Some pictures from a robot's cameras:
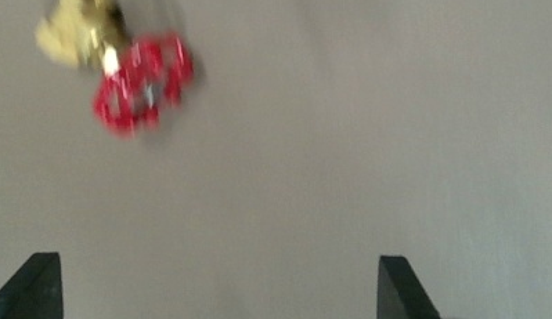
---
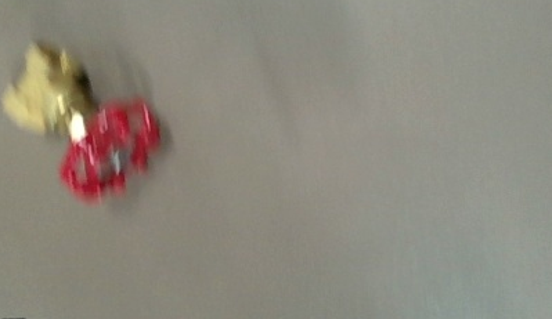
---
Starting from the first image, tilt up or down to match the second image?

Up.

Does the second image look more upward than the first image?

Yes.

